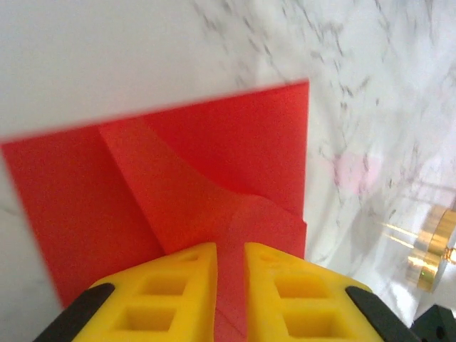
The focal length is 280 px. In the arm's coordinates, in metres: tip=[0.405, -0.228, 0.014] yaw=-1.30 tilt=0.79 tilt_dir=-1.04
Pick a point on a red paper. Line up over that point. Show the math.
Red paper: pixel (116, 194)
Where the gripper would land: (226, 254)
Error right in the picture ≈ -0.034 m
Error up in the picture ≈ 0.033 m
Picture right, in the arm's axes = (cos(yaw), sin(yaw)) = (cos(-1.30), sin(-1.30)) = (0.267, -0.964)
Picture up, in the arm's axes = (-sin(yaw), cos(yaw)) = (0.964, 0.267)
Move = error right · picture right + error up · picture up = -0.034 · (0.267, -0.964) + 0.033 · (0.964, 0.267) = (0.023, 0.042) m
Goal = tip + move = (0.405, -0.228) + (0.023, 0.042) = (0.428, -0.186) m
Length of the move = √(0.023² + 0.042²) = 0.048 m
Already lined up (within 0.02 m)? 0.048 ≥ 0.02, so no
